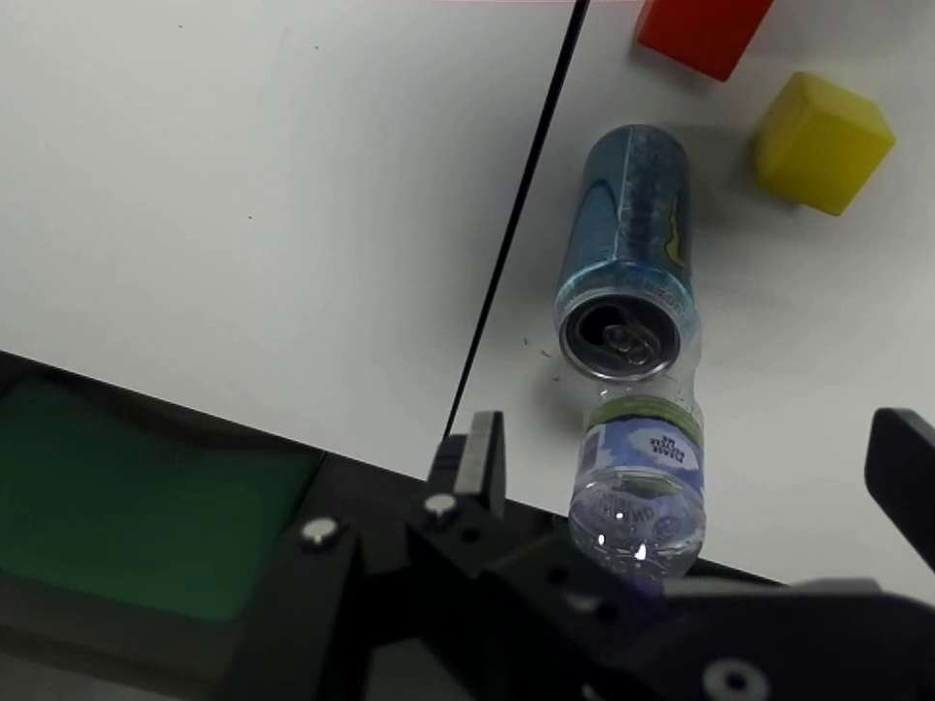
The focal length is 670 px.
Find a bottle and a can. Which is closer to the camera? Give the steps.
Bottle: at (634, 512), depth ≈ 34.6 cm
Can: at (625, 313), depth ≈ 28.9 cm
Compare the depths: 28.9 < 34.6
Closer to the camera: can
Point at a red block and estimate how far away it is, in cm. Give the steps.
Location: (699, 30)
Opposite edges: (637, 40), (750, 40)
Span in pixels = 750 - 637 = 113 px
Actual span ≈ 5.3 cm
Distance = focal length · actual span / span in pixels = 670 · 5.3 / 113 = 31.4 cm
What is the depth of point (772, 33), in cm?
35.8
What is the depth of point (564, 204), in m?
0.444
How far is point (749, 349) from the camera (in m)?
0.502
